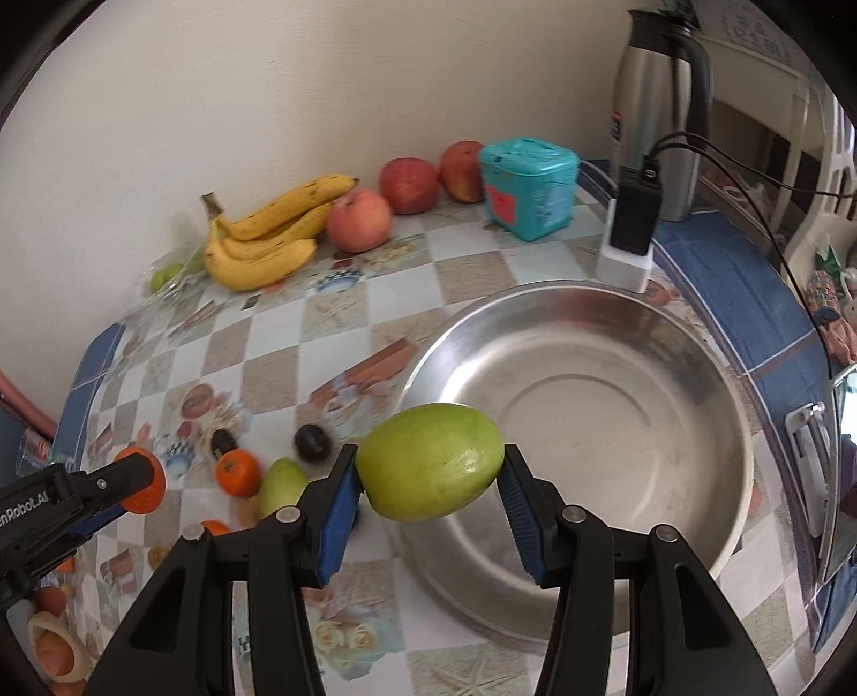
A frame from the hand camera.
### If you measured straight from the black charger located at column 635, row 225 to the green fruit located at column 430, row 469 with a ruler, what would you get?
9.7 inches

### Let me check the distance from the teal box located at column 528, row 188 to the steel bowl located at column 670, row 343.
6.9 inches

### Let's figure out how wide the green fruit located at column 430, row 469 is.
1.9 inches

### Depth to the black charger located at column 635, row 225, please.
8.1 inches

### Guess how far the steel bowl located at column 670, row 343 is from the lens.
7.3 inches

